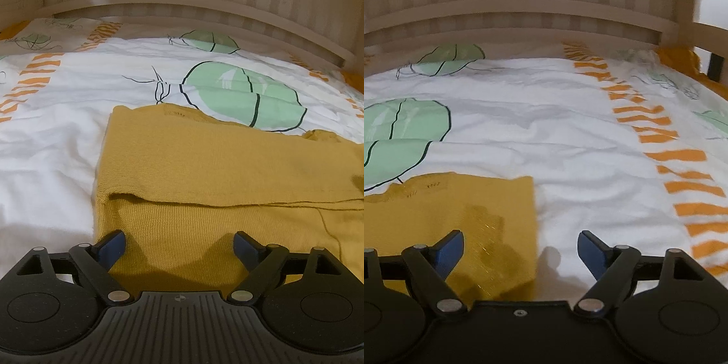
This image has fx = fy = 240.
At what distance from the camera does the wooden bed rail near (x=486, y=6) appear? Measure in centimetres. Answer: 73.3
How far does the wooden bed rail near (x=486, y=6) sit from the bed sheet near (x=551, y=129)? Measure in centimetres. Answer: 78.2
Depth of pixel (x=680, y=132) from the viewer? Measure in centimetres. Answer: 31.9
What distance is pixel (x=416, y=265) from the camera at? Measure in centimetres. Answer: 7.2
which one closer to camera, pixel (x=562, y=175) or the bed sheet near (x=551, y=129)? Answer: pixel (x=562, y=175)
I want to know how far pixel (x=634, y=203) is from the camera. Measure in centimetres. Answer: 21.5
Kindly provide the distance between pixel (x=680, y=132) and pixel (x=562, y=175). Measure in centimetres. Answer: 21.4
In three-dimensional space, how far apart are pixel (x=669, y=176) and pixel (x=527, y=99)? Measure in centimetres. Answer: 25.4
